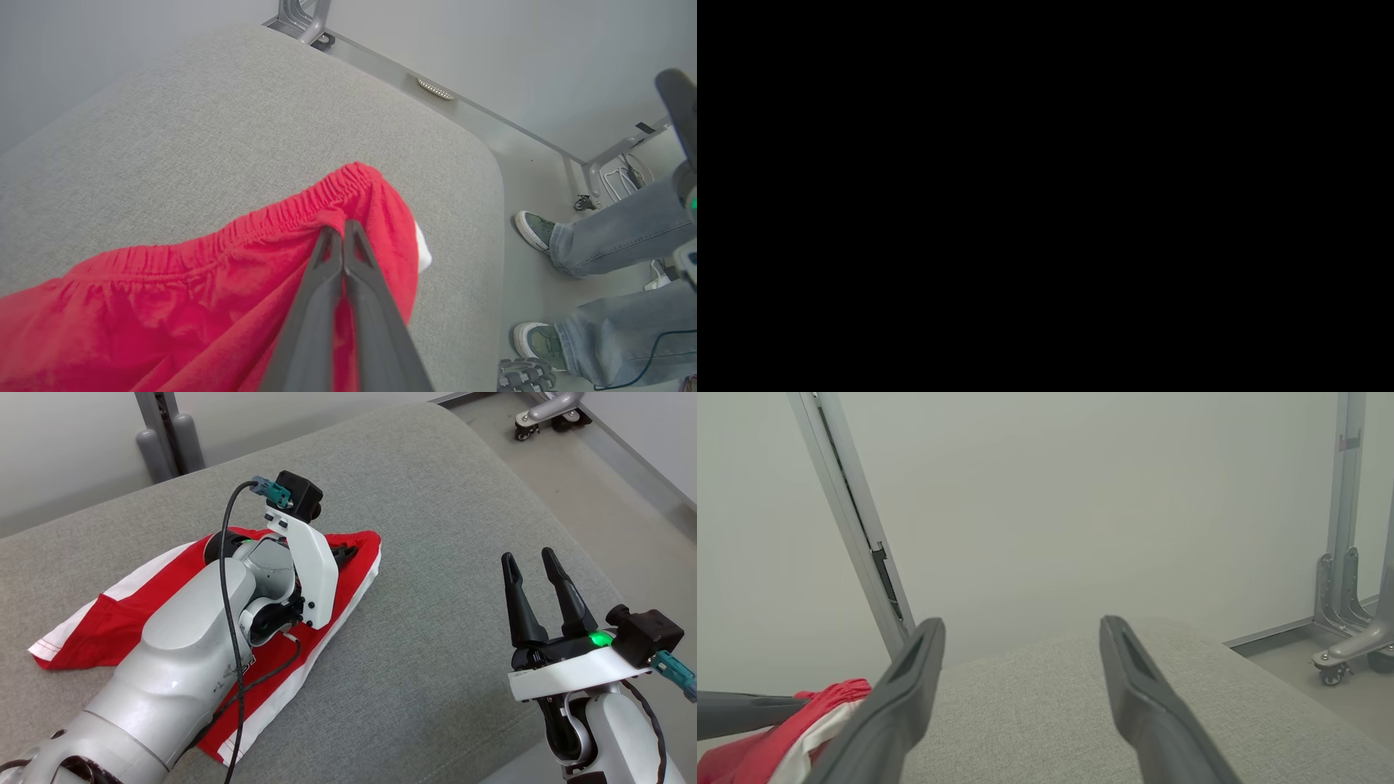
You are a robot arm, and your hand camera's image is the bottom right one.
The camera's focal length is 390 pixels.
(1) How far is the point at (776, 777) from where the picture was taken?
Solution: Approx. 0.167 metres.
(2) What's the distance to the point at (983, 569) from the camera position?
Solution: Approx. 0.750 metres.
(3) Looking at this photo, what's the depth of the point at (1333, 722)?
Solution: Approx. 0.308 metres.
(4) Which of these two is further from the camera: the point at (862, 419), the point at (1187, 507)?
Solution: The point at (1187, 507).
